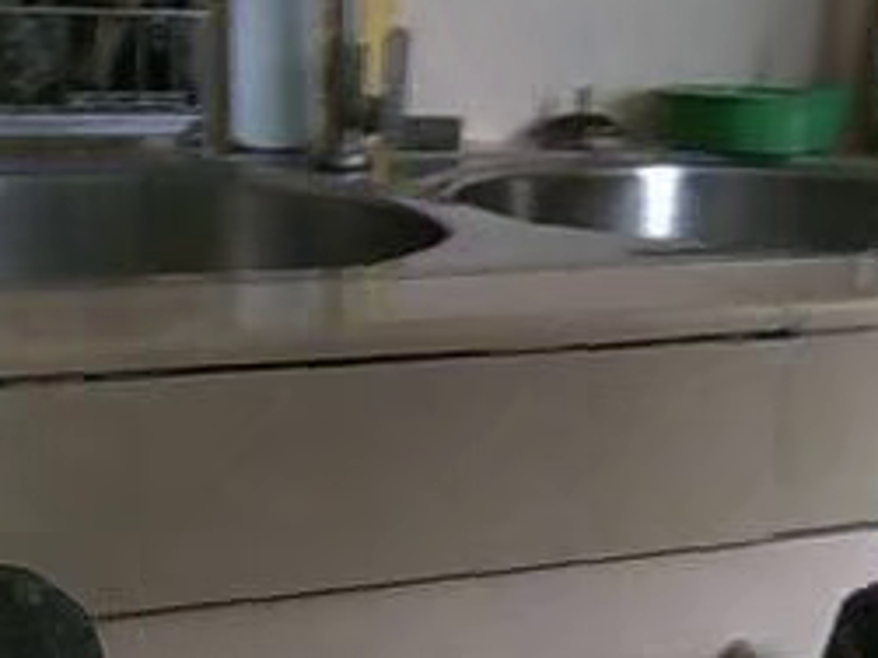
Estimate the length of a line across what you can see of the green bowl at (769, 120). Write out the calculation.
Real size ≈ 12.2 cm
Edges: (662, 120), (844, 120)
Size in pixels = 844 − 662 = 182 px
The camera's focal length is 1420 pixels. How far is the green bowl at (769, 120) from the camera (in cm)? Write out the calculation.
Depth = focal length × real size / size in pixels = 1420 × 12.2 / 182 = 95.2 cm
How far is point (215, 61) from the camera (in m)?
0.887
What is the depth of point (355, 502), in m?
0.418
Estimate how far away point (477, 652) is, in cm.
45.4
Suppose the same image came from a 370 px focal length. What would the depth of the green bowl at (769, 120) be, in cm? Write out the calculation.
Depth = focal length × real size / size in pixels = 370 × 12.2 / 182 = 24.8 cm
